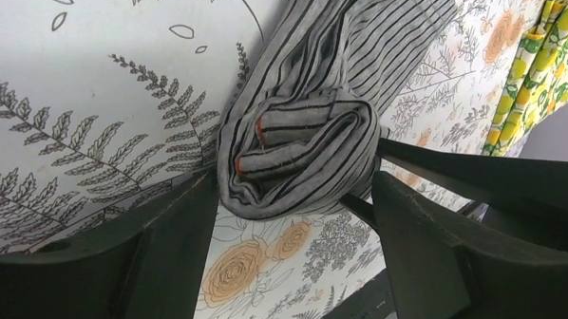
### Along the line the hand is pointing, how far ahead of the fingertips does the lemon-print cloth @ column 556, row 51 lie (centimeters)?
~22.6 centimeters

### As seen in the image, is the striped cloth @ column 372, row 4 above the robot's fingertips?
yes

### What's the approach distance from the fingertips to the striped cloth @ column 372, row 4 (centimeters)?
~5.8 centimeters

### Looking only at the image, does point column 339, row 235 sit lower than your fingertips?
yes

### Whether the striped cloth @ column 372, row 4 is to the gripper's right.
yes

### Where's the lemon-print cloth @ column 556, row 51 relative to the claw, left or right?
right

